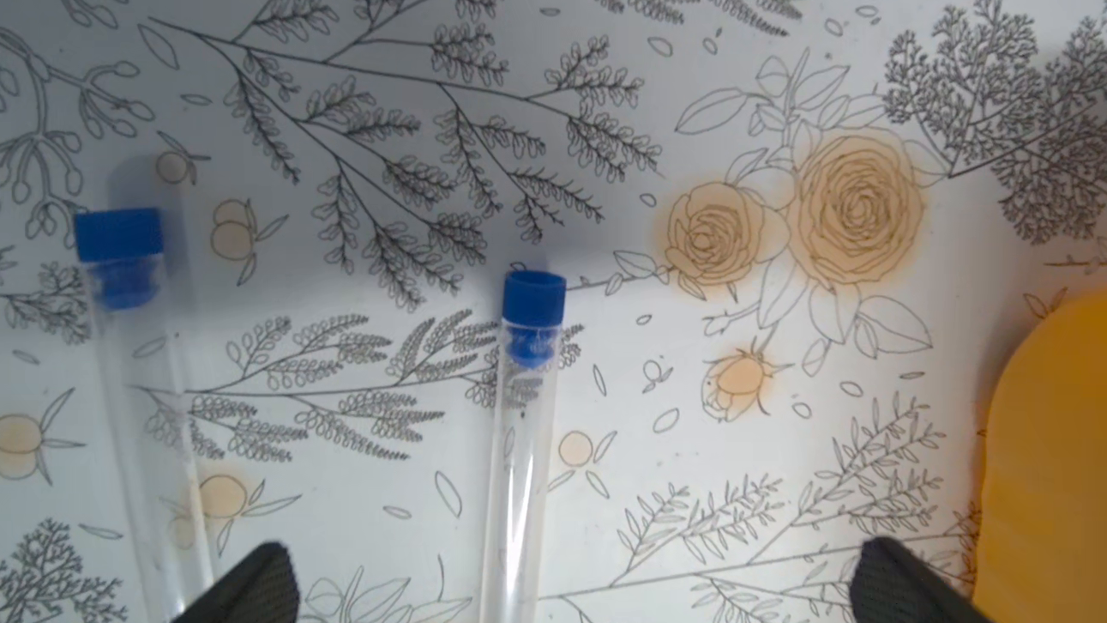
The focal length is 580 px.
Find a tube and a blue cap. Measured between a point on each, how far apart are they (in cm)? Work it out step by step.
Tube: pixel (117, 237), depth ~ 12.3 cm
Blue cap: pixel (534, 291), depth ~ 13.6 cm
Difference in the image plane ~ 8.9 cm
Depth difference = 13.6 - 12.3 = 1.3 cm
Distance = sqrt(difference in the image plane**2 + depth difference**2) = sqrt(8.9**2 + 1.3**2) = 9.0 cm
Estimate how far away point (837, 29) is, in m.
0.154
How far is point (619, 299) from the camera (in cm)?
15.3
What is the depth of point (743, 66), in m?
0.152
